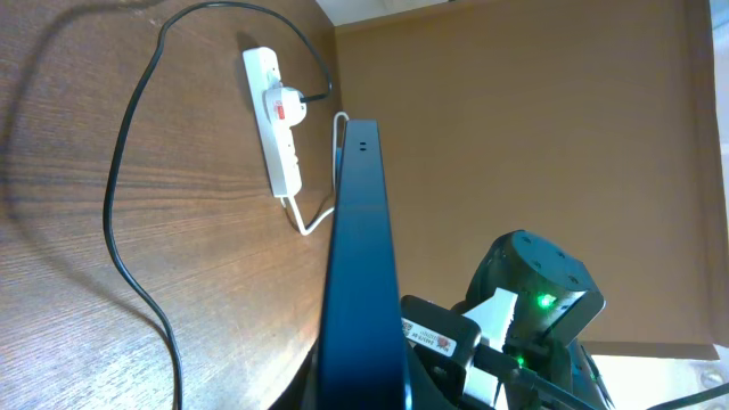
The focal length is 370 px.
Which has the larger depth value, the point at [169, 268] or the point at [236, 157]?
Probably the point at [236, 157].
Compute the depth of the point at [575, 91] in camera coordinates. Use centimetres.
The camera is 82.1 cm from the point at [575, 91].
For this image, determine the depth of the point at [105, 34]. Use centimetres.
The depth is 28.6 cm.
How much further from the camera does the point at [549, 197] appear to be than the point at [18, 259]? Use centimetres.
Depth difference is 63.3 cm.
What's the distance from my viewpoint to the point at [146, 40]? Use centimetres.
The depth is 32.5 cm.
